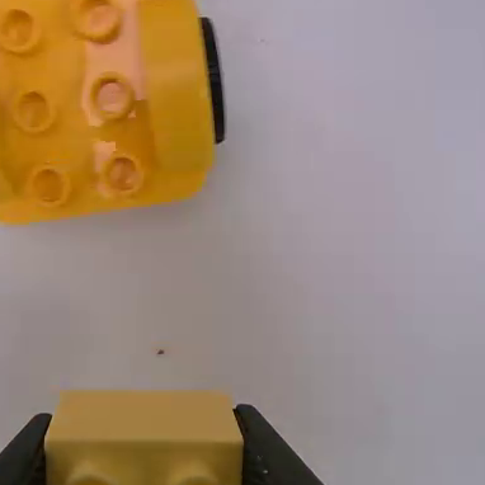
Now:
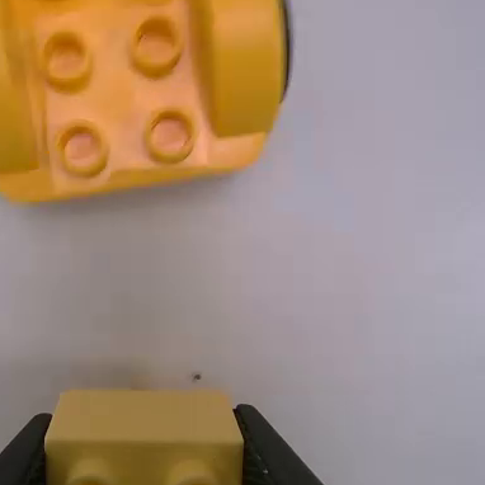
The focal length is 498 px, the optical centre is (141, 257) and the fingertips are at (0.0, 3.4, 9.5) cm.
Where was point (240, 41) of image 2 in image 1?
[173, 103]
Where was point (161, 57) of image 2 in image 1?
[115, 108]
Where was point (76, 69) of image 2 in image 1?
[44, 117]
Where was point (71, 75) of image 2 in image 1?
[40, 122]
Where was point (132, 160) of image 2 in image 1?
[95, 193]
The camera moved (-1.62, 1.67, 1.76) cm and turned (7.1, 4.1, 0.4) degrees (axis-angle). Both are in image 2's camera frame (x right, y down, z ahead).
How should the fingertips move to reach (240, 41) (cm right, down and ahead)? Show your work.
Match in image 1: (173, 103)
Lens distortion: small
Without the rotation = (173, 103) rotated by (-7.1, -4.1, -0.4) degrees = (136, 169)
Shift in y = 169 - 41 = 128 px
Pixels from centre = 169 - 257 = -88 px
Depth = (focal length × move down - pixels from centre × move ahead) / shift = (498 × 1.67 - (-88) × 1.76) / 128 = (831.66 - (-154.88)) / 128 = 986.54 / 128 = 7.7 cm
Right of the camera = (x - centre x) × depth / focal length = (240 - 141) × 7.7 / 498 = 1.5 cm
Down from the camera = (y - centre y) × depth / focal length = (41 - 257) × 7.7 / 498 = -3.3 cm
From the fingertips = (right, down, depth) - fingertips = (1.5, -3.3, 7.7) - (0.0, 3.4, 9.5) = (1.5, -6.7, -1.8) cm
Between the fingers? no
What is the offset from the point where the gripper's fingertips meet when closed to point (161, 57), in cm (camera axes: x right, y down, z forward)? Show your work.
Match in image 1: (115, 108)
Lens distortion: small
Without the rotation = (115, 108) rotated by (-7.1, -4.1, -0.4) degrees = (79, 173)
Shift in y = 173 - 57 = 116 px
Pixels from centre = 173 - 257 = -84 px
Depth = (focal length × move down - pixels from centre × move ahead) / shift = (498 × 1.67 - (-84) × 1.76) / 116 = (831.66 - (-147.84)) / 116 = 979.5 / 116 = 8.4 cm
Right of the camera = (x - centre x) × depth / focal length = (161 - 141) × 8.4 / 498 = 0.3 cm
Down from the camera = (y - centre y) × depth / focal length = (57 - 257) × 8.4 / 498 = -3.4 cm
From the fingertips = (right, down, depth) - fingertips = (0.3, -3.4, 8.4) - (0.0, 3.4, 9.5) = (0.3, -6.8, -1.1) cm
Between the fingers? no
